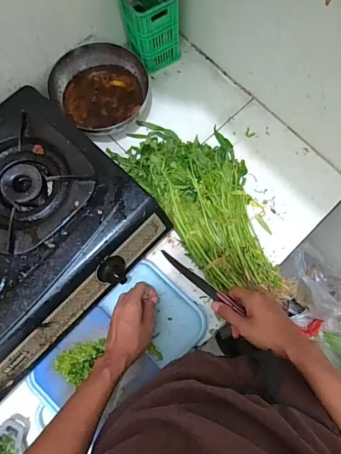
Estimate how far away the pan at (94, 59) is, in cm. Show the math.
Edges: (47, 88), (149, 88)
True size ≈ 21.4 cm
Size in pixels = 149 − 47 = 102 px
Focal length ≈ 350 px
Depth = focal length × true size / size in pixels = 350 × 21.4 / 102 = 73.4 cm
